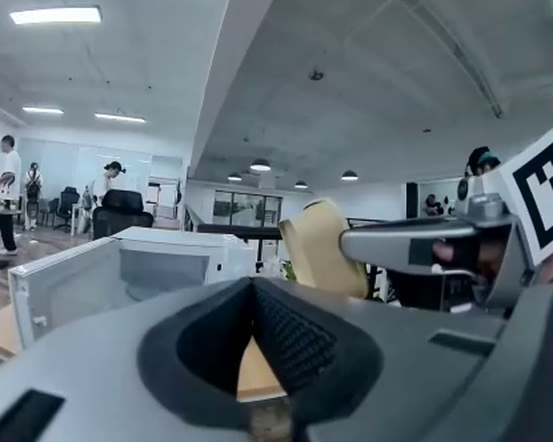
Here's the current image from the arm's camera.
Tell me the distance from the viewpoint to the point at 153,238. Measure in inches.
That's 22.2 inches.

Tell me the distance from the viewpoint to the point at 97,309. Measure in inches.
That's 15.2 inches.

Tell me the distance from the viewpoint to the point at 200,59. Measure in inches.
That's 101.4 inches.

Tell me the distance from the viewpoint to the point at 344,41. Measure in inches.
That's 82.7 inches.

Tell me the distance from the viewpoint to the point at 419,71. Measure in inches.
That's 98.3 inches.

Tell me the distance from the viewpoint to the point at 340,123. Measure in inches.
That's 179.6 inches.

